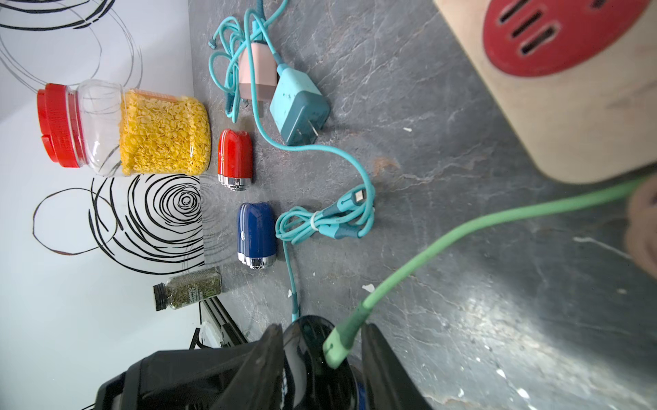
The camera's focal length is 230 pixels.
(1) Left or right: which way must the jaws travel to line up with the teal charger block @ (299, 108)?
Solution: left
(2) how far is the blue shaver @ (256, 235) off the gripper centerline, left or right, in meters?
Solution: left: 0.072 m
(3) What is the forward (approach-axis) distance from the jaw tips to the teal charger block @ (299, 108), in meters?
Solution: ~0.118 m
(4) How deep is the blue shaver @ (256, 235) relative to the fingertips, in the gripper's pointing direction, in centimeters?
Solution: ~14.6 cm
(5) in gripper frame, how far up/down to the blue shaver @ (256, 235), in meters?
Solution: down: 0.053 m
